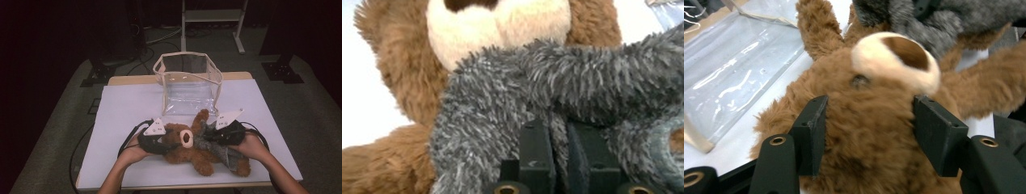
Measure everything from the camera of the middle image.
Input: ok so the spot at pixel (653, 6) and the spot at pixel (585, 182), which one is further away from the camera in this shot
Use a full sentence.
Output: From the camera's viewpoint, the farther of the spot at pixel (653, 6) and the spot at pixel (585, 182) is the spot at pixel (653, 6).
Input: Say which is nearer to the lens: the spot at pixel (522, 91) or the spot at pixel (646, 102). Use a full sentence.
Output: Of the spot at pixel (522, 91) and the spot at pixel (646, 102), nearest the camera position is the spot at pixel (646, 102).
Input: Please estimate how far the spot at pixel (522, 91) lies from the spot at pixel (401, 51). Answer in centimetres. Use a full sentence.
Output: A string stretched from the spot at pixel (522, 91) to the spot at pixel (401, 51) would measure 9.7 cm.
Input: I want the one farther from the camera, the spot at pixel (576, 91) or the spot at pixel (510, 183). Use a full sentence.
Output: Depth comparison of the spot at pixel (576, 91) and the spot at pixel (510, 183): the farther is the spot at pixel (576, 91).
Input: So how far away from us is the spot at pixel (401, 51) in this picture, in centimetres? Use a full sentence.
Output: From the lens, the spot at pixel (401, 51) is about 17.7 cm away.
